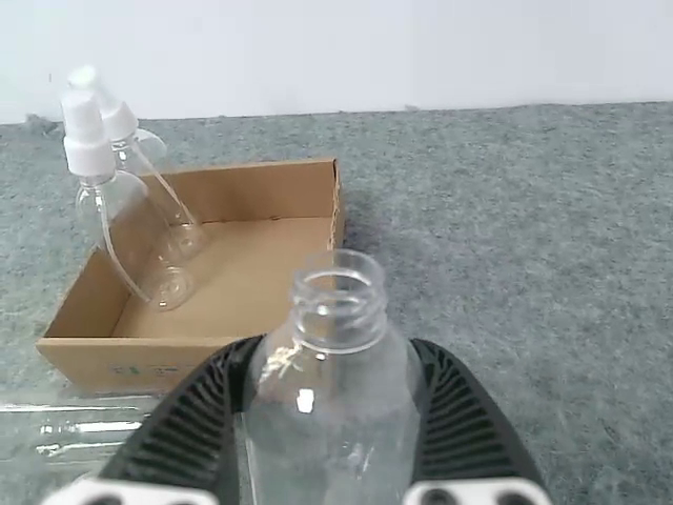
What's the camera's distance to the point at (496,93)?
Maybe 46.5 centimetres.
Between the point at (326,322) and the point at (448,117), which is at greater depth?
The point at (448,117) is the more distant one.
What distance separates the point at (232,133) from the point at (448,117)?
22.4 centimetres
